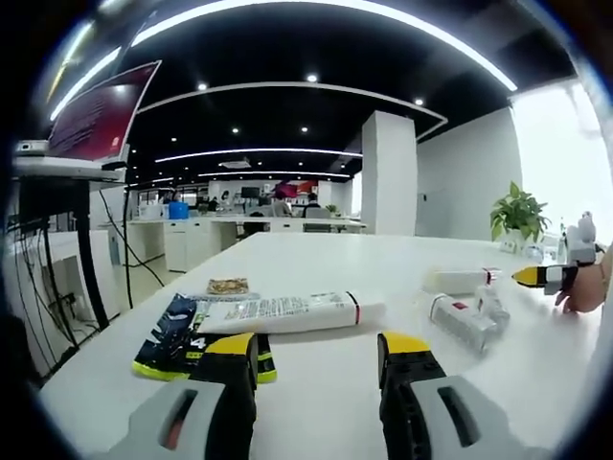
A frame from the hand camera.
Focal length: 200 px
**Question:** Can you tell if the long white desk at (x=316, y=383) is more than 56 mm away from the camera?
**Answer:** Yes.

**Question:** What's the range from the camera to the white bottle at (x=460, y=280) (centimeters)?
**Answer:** Its depth is about 25.3 cm.

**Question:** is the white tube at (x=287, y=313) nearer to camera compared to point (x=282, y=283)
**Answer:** Yes.

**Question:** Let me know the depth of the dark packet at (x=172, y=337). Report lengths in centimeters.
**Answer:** About 13.5 cm.

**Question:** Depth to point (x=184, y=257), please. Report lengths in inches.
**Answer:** The camera is 89.2 in from point (x=184, y=257).

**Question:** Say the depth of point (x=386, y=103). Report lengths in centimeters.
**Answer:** The camera is 247.0 cm from point (x=386, y=103).

